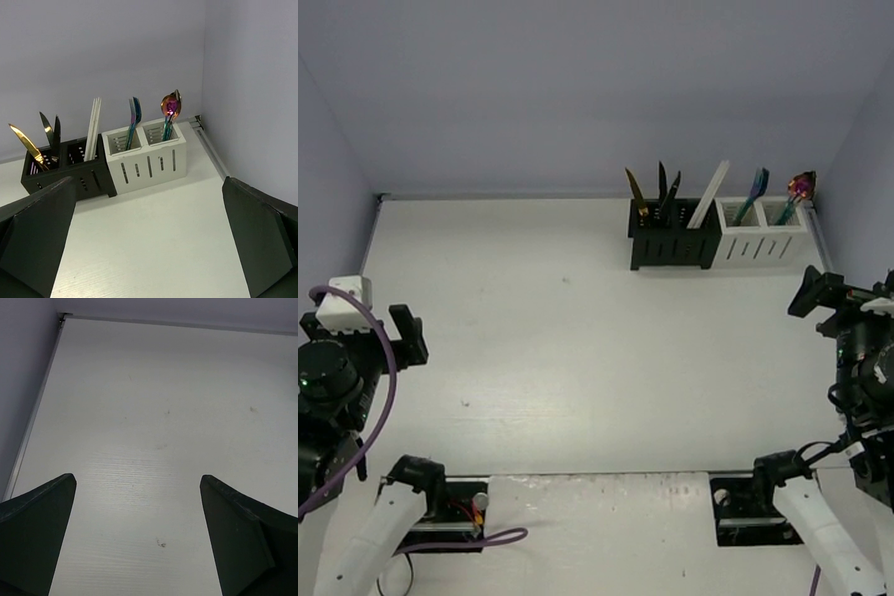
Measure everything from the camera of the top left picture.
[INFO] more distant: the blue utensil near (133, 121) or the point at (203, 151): the point at (203, 151)
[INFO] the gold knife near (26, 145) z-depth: 22.4 inches
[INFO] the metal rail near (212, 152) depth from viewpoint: 28.3 inches
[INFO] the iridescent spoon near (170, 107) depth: 23.3 inches
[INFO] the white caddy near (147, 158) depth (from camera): 22.3 inches
